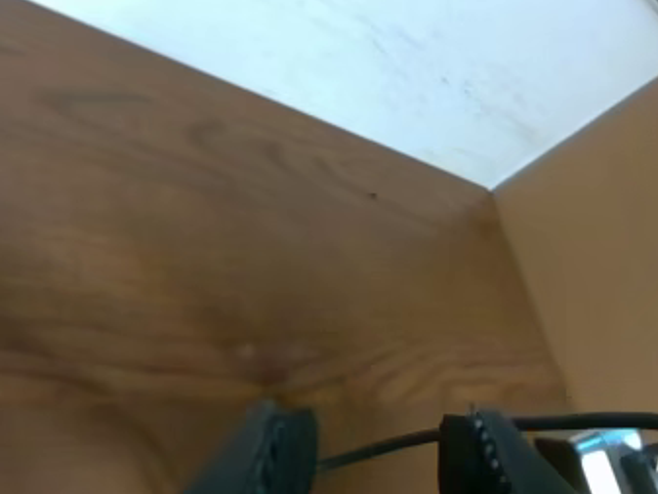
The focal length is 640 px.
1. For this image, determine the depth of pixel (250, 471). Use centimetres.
Approximately 7.3 cm
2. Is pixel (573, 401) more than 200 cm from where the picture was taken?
Nope
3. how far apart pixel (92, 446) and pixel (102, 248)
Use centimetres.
Approximately 14.4 cm
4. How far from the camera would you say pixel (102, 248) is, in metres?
Approximately 0.483 m
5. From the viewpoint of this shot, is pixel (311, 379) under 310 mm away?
Nope
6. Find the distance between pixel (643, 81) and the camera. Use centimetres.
Approximately 83.6 cm
